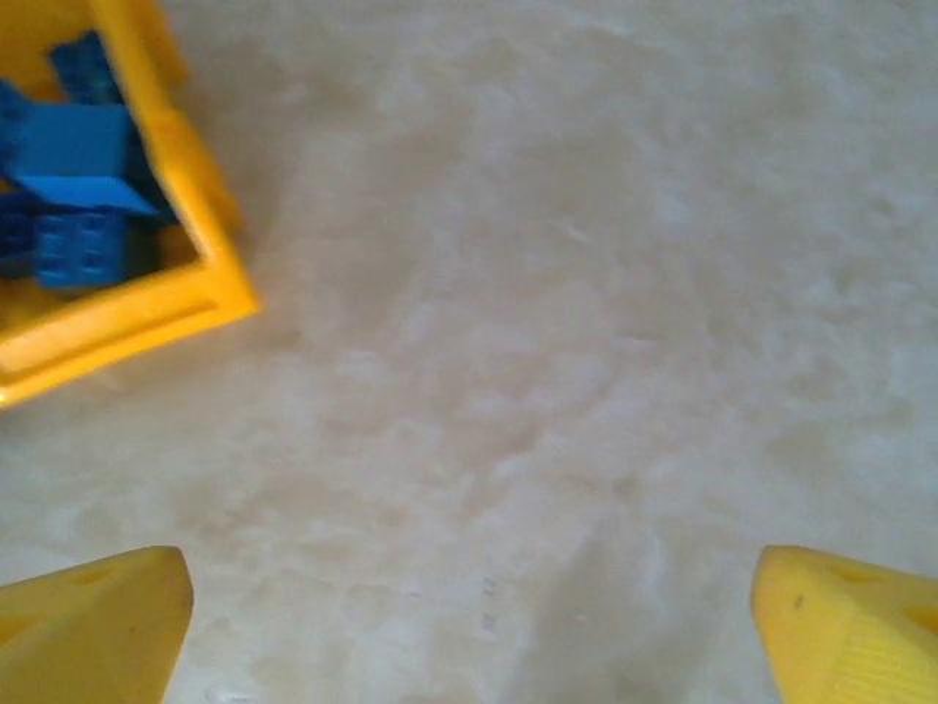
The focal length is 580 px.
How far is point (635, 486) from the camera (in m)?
0.259
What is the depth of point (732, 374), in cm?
27.0
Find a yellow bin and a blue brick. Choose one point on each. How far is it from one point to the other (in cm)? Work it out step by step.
Yellow bin: at (53, 338), depth ≈ 22.4 cm
Blue brick: at (85, 250), depth ≈ 23.1 cm
Gap across the image ≈ 3.7 cm
Depth gap = 23.1 − 22.4 = 0.7 cm
Distance = √(gap across the image² + depth gap²) = √(3.7² + 0.7²) = 3.8 cm
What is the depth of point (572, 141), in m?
0.295
